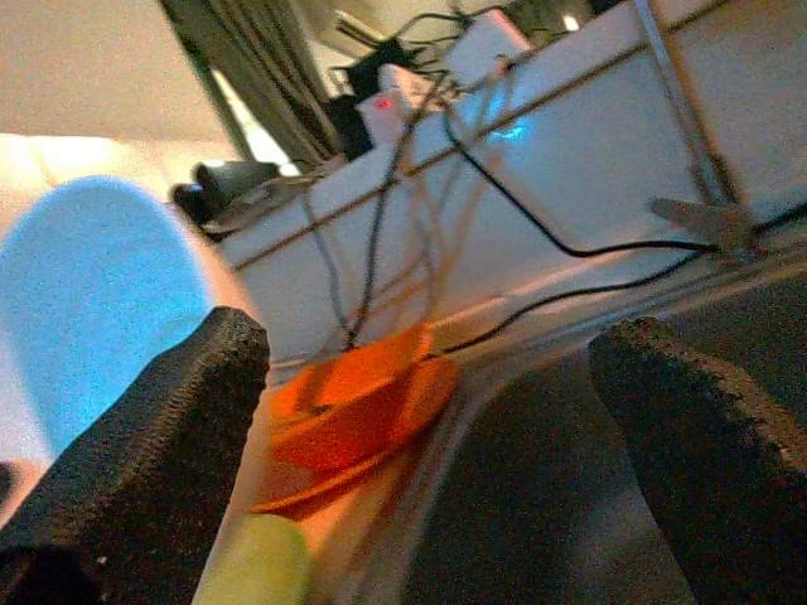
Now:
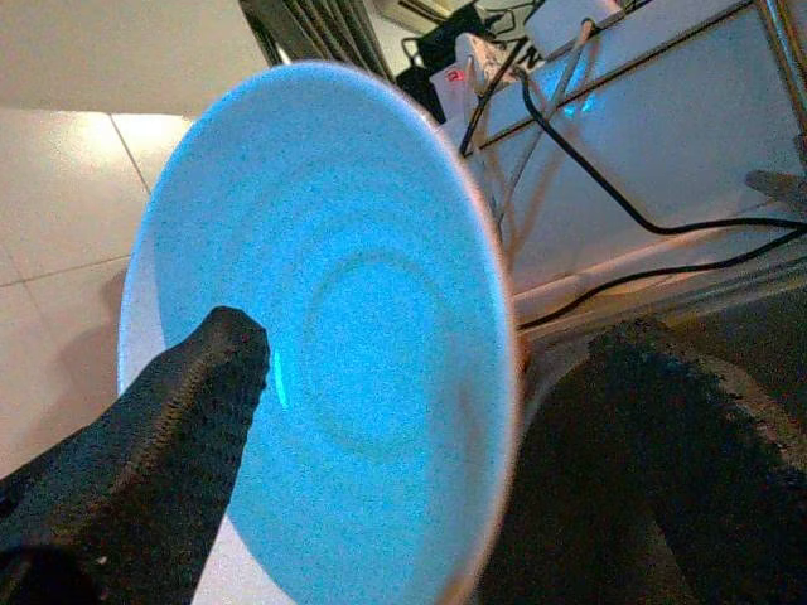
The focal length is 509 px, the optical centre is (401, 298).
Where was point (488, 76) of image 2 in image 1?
[413, 105]
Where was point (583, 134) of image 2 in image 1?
[503, 161]
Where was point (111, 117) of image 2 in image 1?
[29, 139]
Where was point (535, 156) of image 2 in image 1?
[459, 183]
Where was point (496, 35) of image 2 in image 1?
[420, 66]
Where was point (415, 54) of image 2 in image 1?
[344, 83]
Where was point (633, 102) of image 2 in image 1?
[548, 132]
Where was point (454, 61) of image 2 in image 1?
[379, 90]
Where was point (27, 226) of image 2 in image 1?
out of view
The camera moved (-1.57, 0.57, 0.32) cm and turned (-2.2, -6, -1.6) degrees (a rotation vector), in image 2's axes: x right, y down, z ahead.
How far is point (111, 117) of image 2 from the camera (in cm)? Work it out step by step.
Same point in image 1: (29, 139)
Lens distortion: small
Without the rotation = (29, 139) rotated by (2.2, 6, 1.6) degrees = (106, 120)
Shift in x = 106 - 111 = -5 px, too small to triangulate
Depth ~ 95.8 cm
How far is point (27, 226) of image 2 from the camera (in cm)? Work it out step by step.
Same point in image 1: out of view, so can't triangulate
Depth ~ 82.1 cm
